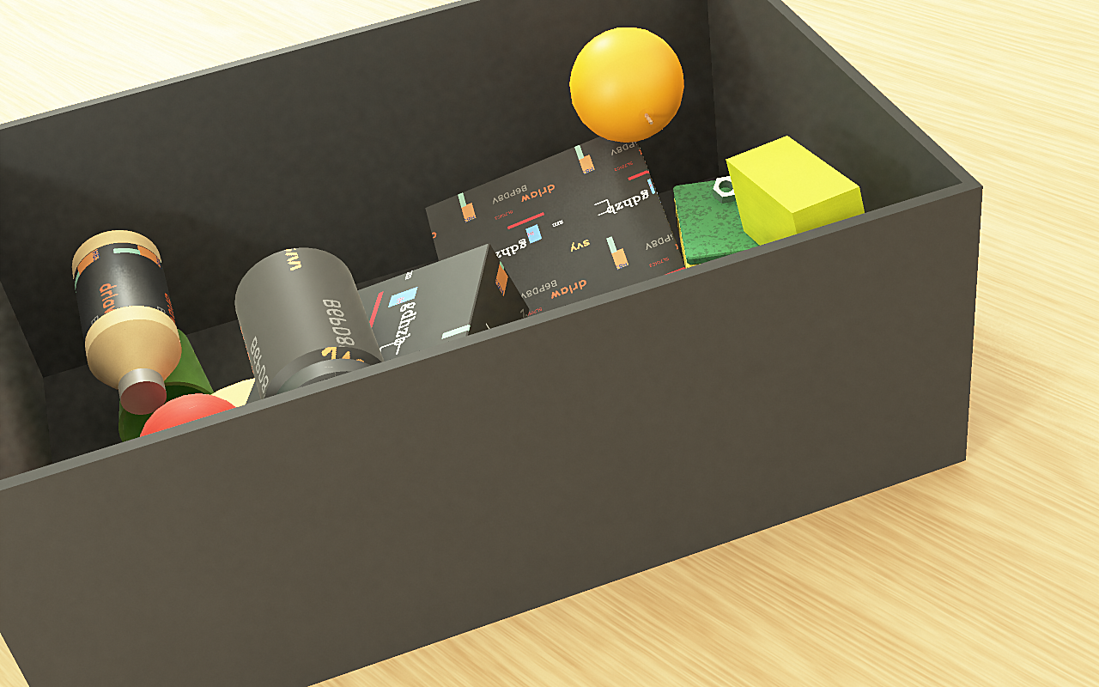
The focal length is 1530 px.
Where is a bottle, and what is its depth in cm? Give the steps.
Pixel: (126, 317)
Endpoints: (82, 331), (173, 313)
Span in the image = √((173 − 82)² + (331 − 313)²) = 93 px
True span ≈ 6.1 cm
Distance = focal length × true span / span in the image = 1530 × 6.1 / 93 = 100.4 cm
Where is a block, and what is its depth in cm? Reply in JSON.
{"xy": [789, 191], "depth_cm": 93.5}
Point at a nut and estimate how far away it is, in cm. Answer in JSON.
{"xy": [722, 195], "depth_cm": 105.5}
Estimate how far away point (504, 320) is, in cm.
95.7
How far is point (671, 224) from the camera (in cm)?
126.7
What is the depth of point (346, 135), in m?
1.18
